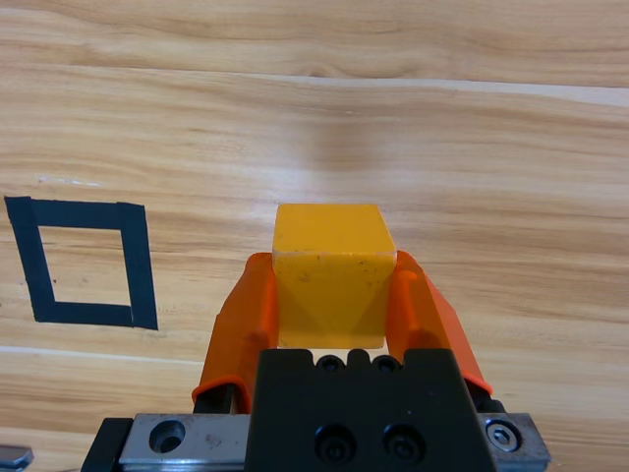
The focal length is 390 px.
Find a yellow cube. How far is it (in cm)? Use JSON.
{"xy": [335, 253], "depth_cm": 12.3}
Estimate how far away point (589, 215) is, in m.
0.251
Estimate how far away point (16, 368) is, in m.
0.326
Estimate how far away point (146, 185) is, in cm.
26.1
